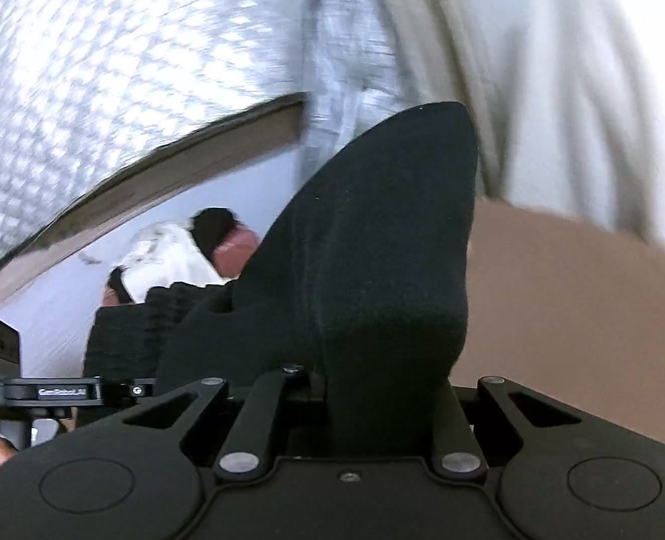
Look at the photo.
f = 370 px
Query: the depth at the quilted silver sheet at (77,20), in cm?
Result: 62.4 centimetres
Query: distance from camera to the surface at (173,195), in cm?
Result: 104.8 centimetres
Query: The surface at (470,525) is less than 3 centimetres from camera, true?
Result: no
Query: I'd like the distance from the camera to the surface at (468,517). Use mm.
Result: 43 millimetres
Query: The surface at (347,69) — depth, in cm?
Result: 103.5 centimetres
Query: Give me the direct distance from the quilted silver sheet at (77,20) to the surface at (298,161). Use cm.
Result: 82.0 centimetres
